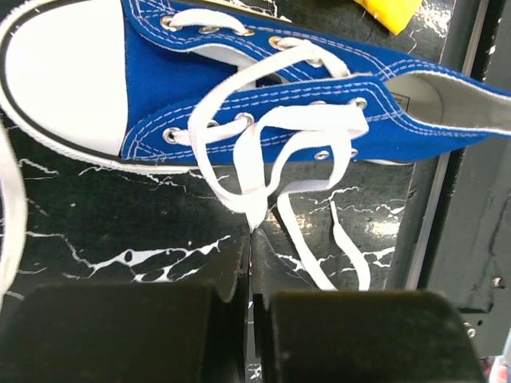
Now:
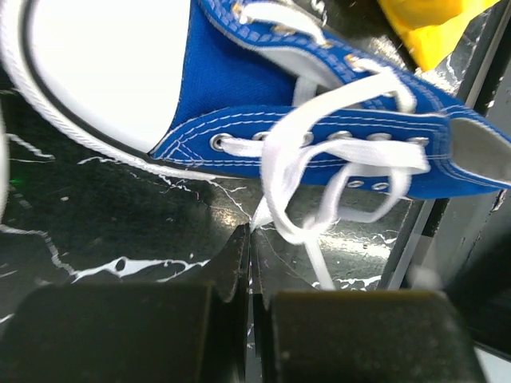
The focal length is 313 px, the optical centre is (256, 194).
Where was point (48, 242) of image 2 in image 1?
[67, 242]
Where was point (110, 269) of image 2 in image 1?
[120, 260]
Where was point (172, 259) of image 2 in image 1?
[173, 248]
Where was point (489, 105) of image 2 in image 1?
[490, 52]
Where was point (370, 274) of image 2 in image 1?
[381, 247]
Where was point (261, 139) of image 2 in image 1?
[210, 127]
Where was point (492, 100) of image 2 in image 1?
[492, 45]
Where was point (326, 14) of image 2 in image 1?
[276, 4]
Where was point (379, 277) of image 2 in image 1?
[393, 248]
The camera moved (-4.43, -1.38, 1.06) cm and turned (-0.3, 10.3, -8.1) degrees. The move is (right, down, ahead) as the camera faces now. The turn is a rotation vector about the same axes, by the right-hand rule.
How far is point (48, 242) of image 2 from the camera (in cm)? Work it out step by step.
In image 1: (67, 242)
Lens distortion: small
Corrected for the turn = (67, 242) rotated by (0.3, -10.3, 8.1) degrees = (-26, 212)
Disparity in x = -26 − 48 = -74 px
Pixels from centre = -26 − 256 = -282 px
Depth = (focal length × move right − pixels from centre × move ahead) / disparity = (313 × (-4.43) − (-282) × 1.06) / (-74) = (-1386.59 − (-298.92)) / (-74) = -1087.67 / (-74) = 14.7 cm
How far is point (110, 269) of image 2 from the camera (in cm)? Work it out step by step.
In image 1: (120, 260)
Lens distortion: small
Corrected for the turn = (120, 260) rotated by (0.3, -10.3, 8.1) degrees = (38, 239)
Disparity in x = 38 − 110 = -72 px
Pixels from centre = 38 − 256 = -218 px
Depth = (focal length × move right − pixels from centre × move ahead) / disparity = (313 × (-4.43) − (-218) × 1.06) / (-72) = (-1386.59 − (-231.08)) / (-72) = -1155.51 / (-72) = 16.0 cm
